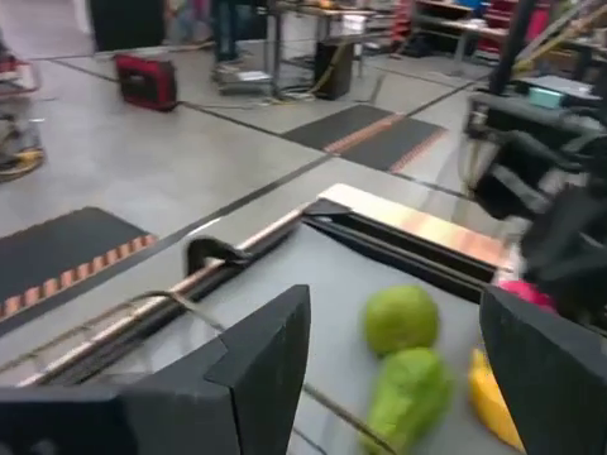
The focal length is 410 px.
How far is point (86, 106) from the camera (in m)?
3.162
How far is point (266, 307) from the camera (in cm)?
9.0
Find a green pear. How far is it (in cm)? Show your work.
Location: (401, 320)
Endpoints: (363, 326), (438, 311)
Size in the image = √((438 - 363)² + (326 - 311)²) = 76 px
Actual size ≈ 7.6 cm
Depth = focal length · actual size / size in the image = 410 · 7.6 / 76 = 41.0 cm
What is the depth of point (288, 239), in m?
0.575
